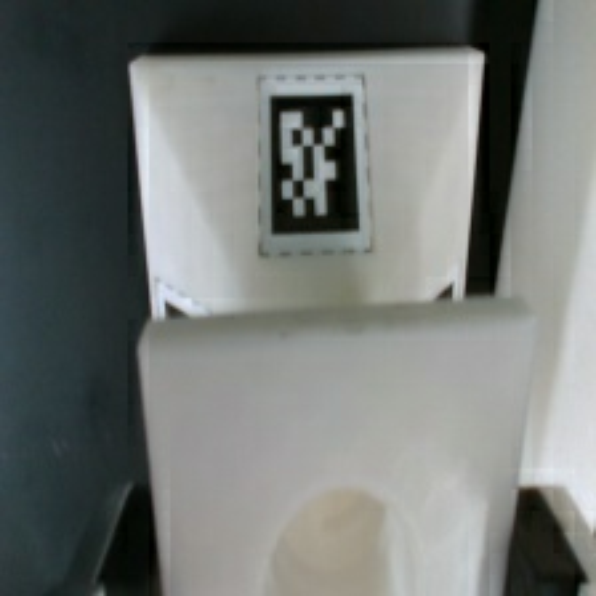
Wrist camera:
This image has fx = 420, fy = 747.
Judging by the image, how wide do you think the square tag is (cm)?
For the square tag, the width is 2.7 cm.
